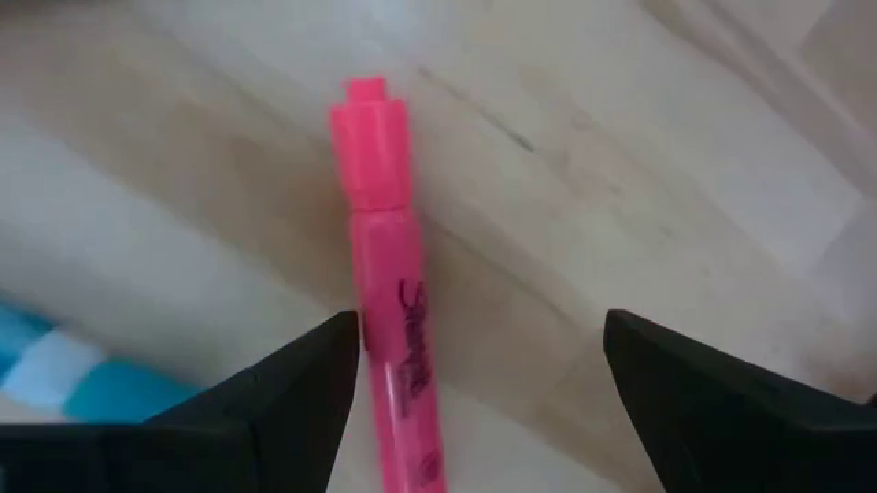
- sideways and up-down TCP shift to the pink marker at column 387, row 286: left 23 millimeters; up 11 millimeters
